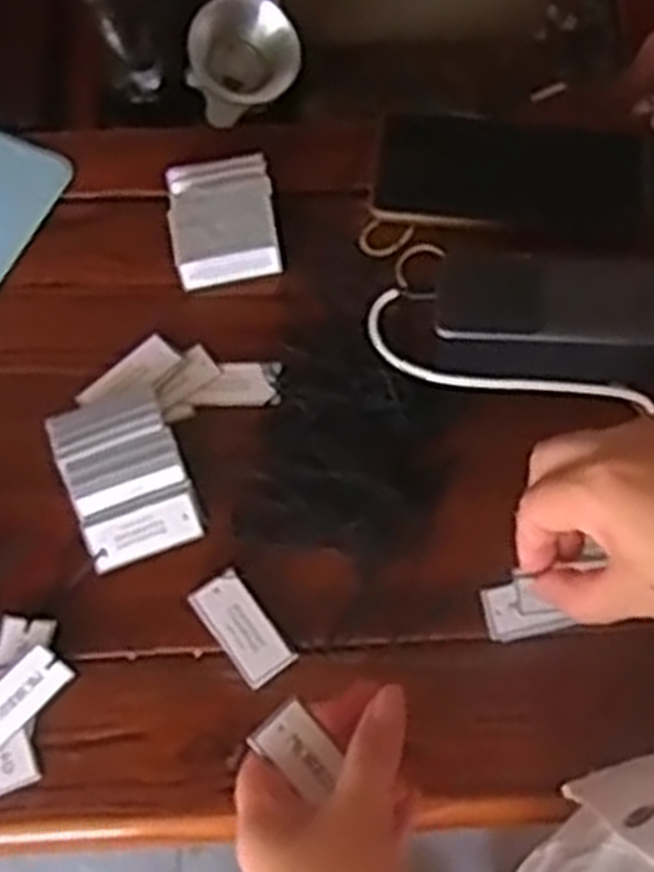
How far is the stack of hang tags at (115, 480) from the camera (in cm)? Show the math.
Edges: (97, 401), (154, 555)
Real span ≈ 8.9 cm
Span in the image = √((154 − 97)² + (555 − 401)²) = 164 px
Focal length ≈ 1130 px
Depth = focal length × real span ÷ span in the image = 1130 × 8.9 ÷ 164 = 61.3 cm
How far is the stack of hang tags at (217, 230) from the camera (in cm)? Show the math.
Edges: (212, 160), (233, 283)
Real span ≈ 7.5 cm
Span in the image = √((233 − 212)² + (283 − 160)²) = 125 px
Depth = focal length × real span ÷ span in the image = 1130 × 7.5 ÷ 125 = 67.8 cm
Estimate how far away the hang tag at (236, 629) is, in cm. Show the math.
Edges: (207, 582), (276, 676)
Real span ≈ 6.1 cm
Span in the image = √((276 − 207)² + (676 − 582)²) = 117 px
Depth = focal length × real span ÷ span in the image = 1130 × 6.1 ÷ 117 = 58.9 cm
